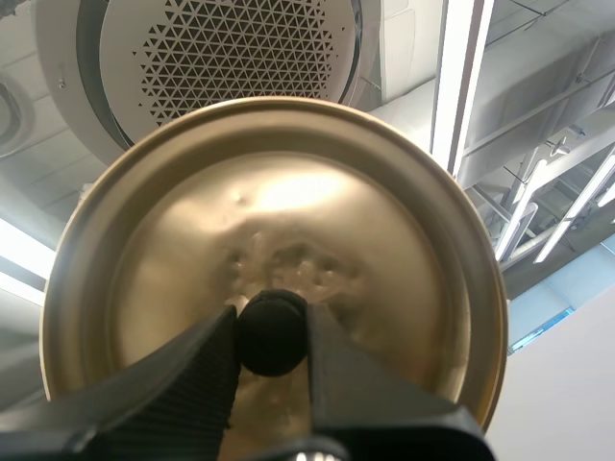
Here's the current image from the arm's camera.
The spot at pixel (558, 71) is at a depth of 2953 mm.
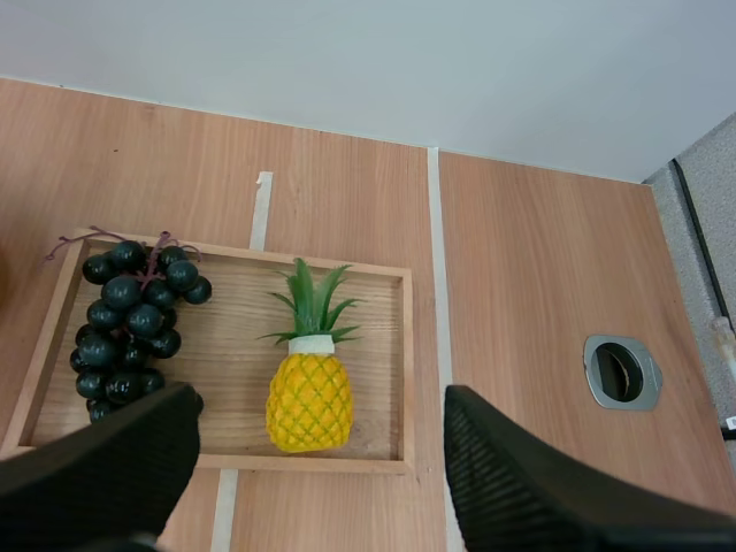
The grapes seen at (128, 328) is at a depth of 279 mm.
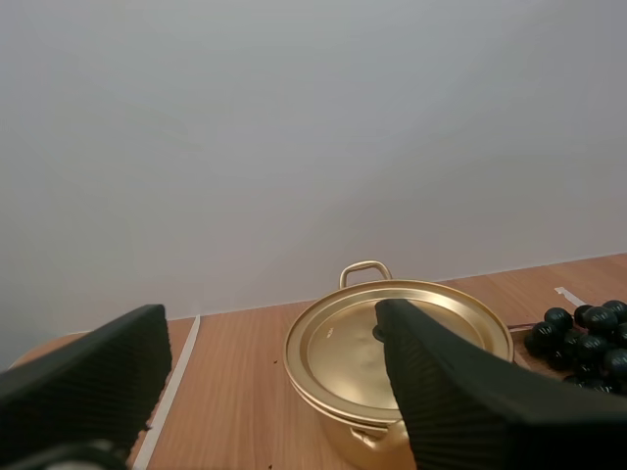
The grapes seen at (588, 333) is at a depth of 296 mm.
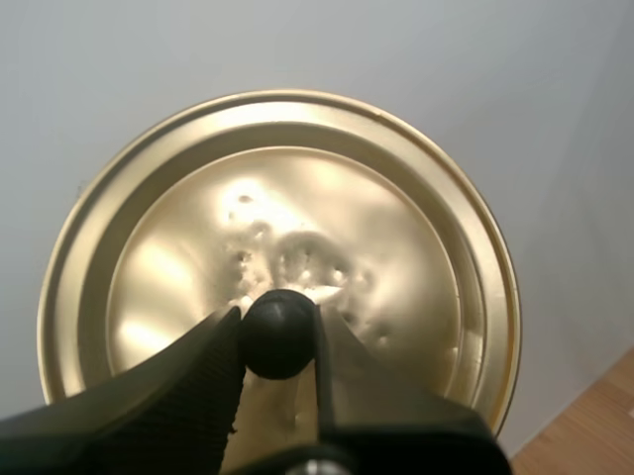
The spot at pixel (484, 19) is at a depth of 352 mm.
